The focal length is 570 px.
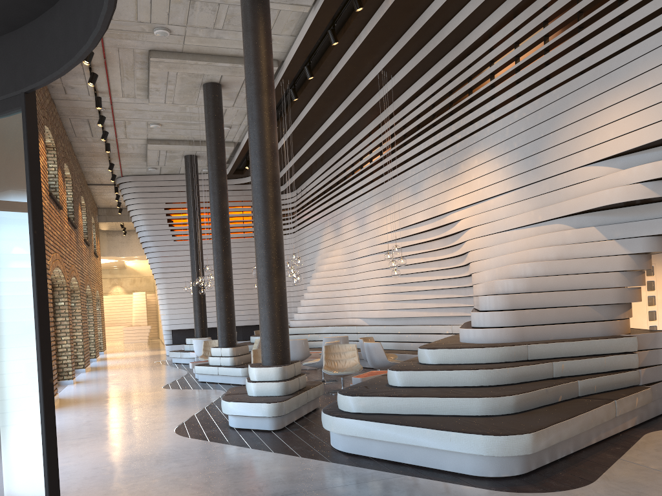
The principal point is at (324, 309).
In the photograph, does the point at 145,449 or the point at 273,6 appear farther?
the point at 273,6

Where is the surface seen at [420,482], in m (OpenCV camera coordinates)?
(0.75, 1.35, 4.46)

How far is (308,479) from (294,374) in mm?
2715

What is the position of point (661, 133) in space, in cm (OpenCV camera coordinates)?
(333, -174, 563)

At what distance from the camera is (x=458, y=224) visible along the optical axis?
370 inches

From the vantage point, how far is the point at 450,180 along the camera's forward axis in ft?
31.0

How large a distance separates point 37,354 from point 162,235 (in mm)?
17663

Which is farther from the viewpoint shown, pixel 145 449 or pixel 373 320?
pixel 373 320

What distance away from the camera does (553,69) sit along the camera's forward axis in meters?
7.01

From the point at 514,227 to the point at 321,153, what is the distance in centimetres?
817

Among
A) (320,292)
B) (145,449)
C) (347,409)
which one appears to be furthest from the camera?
(320,292)

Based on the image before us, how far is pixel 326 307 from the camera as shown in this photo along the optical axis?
14672 millimetres

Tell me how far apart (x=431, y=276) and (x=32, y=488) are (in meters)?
9.23

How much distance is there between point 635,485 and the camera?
410 cm

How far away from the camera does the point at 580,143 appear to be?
665 centimetres

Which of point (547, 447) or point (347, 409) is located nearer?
point (547, 447)

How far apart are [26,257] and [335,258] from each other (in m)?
12.4

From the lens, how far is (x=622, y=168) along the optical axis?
6.23 m

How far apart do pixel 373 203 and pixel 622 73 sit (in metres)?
6.87

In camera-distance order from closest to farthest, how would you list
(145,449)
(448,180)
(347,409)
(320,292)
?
(347,409)
(145,449)
(448,180)
(320,292)

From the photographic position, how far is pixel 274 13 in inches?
359

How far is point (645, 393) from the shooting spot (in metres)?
5.91

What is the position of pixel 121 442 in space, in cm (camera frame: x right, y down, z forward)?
(-232, 152, 652)
